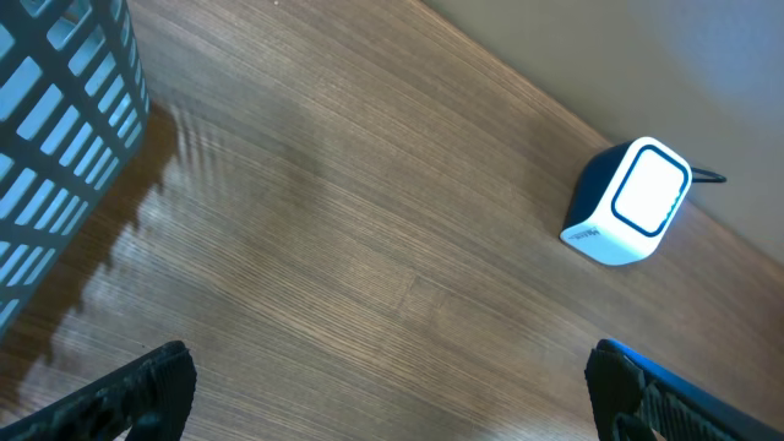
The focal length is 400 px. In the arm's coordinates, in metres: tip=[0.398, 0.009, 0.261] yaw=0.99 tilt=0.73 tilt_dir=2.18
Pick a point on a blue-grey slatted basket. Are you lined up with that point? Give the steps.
Blue-grey slatted basket: at (75, 99)
Where the gripper would land if lowered vertically: (292, 321)
Gap right in the image ≈ -0.128 m
Gap up in the image ≈ 0.115 m
Image right, in the arm's axes = (cos(yaw), sin(yaw)) = (cos(0.99), sin(0.99)) = (0.549, 0.836)
Image up, in the arm's axes = (-sin(yaw), cos(yaw)) = (-0.836, 0.549)
Move = gap right × image right + gap up × image up = -0.128 × (0.549, 0.836) + 0.115 × (-0.836, 0.549) = (-0.166, -0.044) m
New position = tip + move = (0.398, 0.009) + (-0.166, -0.044) = (0.232, -0.035) m
Length of the move = √((-0.166)² + (-0.044)²) = 0.172 m
Lined up (within 0.02 m)? 0.172 ≥ 0.02, so no
